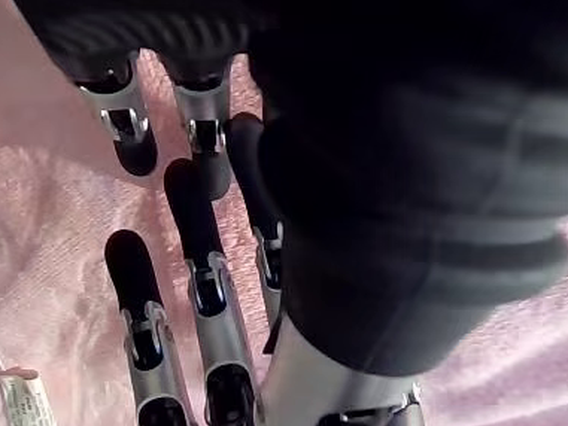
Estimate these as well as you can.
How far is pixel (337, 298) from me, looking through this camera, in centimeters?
About 7.9 cm.

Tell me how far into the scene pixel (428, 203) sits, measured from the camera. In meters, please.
Depth: 0.066 m.

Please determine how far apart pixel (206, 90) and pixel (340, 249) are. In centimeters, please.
Around 7.4 cm, point to point.

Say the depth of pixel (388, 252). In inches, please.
Pixel (388, 252) sits about 2.8 in away.

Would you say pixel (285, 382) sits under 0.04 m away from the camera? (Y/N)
N

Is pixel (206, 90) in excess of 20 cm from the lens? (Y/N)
N

